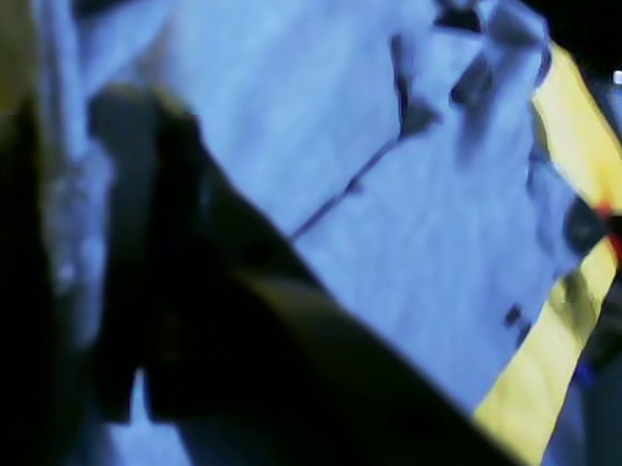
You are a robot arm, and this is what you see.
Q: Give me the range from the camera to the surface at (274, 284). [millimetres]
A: It's roughly 84 millimetres from the lens.
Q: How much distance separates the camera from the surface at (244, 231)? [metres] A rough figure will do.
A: Depth: 0.09 metres.
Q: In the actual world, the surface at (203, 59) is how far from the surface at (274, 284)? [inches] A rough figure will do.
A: It's about 9 inches.
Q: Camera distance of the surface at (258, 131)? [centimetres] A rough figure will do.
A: The depth is 31 centimetres.
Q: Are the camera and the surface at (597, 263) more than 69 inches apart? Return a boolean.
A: False
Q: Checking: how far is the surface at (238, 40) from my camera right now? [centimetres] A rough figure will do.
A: Its depth is about 32 centimetres.
